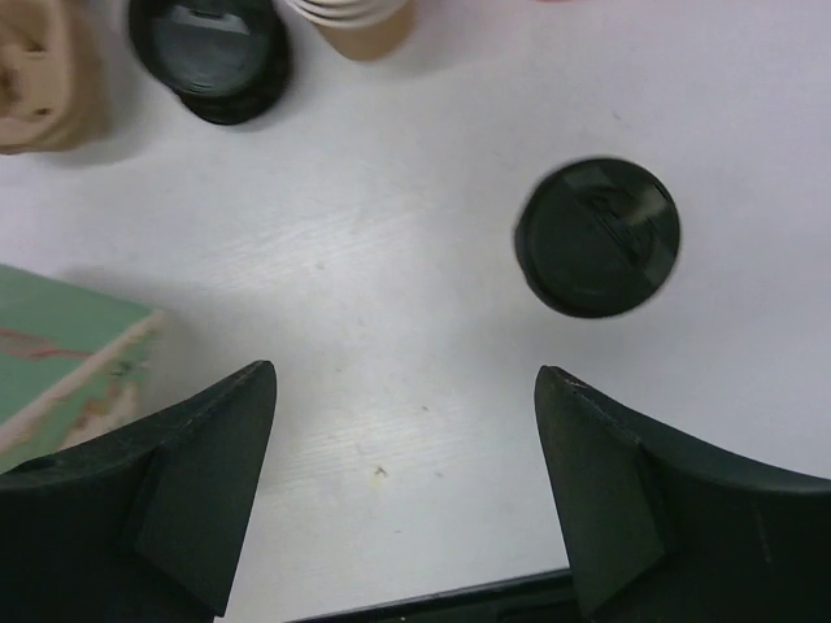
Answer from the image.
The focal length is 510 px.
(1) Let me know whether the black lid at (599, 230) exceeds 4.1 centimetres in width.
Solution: yep
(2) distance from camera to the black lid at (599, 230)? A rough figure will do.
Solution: Depth: 27 centimetres.
